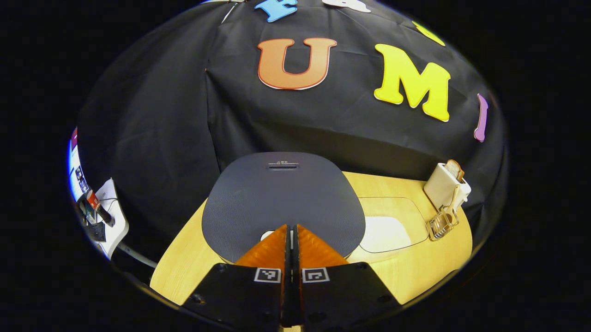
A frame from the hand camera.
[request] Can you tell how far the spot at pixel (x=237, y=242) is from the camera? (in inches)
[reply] About 4.9 inches
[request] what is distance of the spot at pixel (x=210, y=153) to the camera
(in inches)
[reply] About 25.6 inches
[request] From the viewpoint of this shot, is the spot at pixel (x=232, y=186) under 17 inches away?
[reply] Yep
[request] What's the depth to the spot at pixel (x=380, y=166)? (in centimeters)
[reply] About 52.5 centimeters
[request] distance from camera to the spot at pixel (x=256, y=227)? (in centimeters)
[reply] About 14.4 centimeters
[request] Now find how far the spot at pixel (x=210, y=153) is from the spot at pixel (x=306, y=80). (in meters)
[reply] About 0.582 meters
